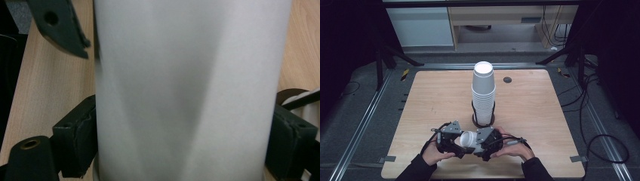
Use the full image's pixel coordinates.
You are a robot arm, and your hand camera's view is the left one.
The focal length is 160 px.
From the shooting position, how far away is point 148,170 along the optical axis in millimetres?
60

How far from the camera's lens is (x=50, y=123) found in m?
0.13

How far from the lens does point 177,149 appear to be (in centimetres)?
5.6

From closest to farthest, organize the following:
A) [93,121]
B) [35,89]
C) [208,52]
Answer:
[208,52]
[93,121]
[35,89]

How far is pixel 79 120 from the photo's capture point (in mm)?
66

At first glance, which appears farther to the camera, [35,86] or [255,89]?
[35,86]

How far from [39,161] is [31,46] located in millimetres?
143

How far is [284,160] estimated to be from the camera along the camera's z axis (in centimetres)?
6.5

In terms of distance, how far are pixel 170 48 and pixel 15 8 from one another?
104.9cm

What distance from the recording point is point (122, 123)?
5.9cm

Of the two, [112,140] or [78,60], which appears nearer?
[112,140]

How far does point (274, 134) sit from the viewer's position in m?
0.07

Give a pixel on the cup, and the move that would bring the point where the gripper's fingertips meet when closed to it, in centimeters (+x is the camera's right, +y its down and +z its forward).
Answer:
[185, 75], offset (-0.1, -1.1, -6.1)

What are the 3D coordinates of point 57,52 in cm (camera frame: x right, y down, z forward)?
(-9.5, -3.5, 15.3)

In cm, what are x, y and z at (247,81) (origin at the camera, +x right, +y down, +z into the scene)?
(2.8, -0.3, 5.2)

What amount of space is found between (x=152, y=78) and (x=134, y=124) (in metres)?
0.02

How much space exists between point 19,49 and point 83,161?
293 mm

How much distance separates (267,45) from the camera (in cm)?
5.1
